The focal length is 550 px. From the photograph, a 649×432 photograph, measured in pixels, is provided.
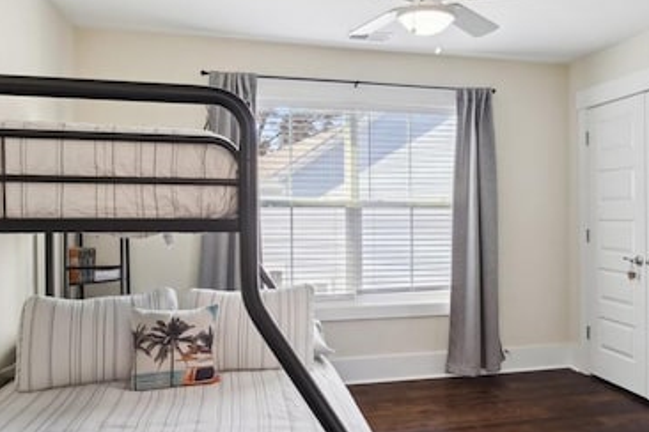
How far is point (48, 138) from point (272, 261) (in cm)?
274

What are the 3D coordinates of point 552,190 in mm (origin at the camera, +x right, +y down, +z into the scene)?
(1814, -205, 4183)

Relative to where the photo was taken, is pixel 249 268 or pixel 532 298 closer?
pixel 249 268

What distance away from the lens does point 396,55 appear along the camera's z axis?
3.95 m

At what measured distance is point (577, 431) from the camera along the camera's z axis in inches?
116

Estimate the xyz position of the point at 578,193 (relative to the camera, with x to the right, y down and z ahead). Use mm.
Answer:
(1964, -172, 4038)

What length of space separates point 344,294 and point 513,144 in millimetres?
1739

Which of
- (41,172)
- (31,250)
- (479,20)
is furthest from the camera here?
(31,250)

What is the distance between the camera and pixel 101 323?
2575 millimetres

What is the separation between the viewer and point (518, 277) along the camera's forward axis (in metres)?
4.13

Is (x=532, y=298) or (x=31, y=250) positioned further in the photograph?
(x=532, y=298)

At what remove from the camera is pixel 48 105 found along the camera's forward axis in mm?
3194

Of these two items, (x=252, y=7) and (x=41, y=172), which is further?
(x=252, y=7)

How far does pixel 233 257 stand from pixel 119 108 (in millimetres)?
1197

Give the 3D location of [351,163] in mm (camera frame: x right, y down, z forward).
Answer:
(211, -380, 3960)

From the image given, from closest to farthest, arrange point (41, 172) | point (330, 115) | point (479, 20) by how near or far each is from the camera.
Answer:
point (41, 172) → point (479, 20) → point (330, 115)

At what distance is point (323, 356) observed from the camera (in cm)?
287

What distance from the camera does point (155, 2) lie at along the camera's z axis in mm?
3153

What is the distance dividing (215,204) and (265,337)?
0.32 metres

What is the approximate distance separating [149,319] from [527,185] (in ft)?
9.68

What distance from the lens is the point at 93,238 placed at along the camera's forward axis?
12.1 feet

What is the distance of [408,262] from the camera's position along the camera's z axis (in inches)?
160

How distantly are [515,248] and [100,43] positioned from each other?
324cm
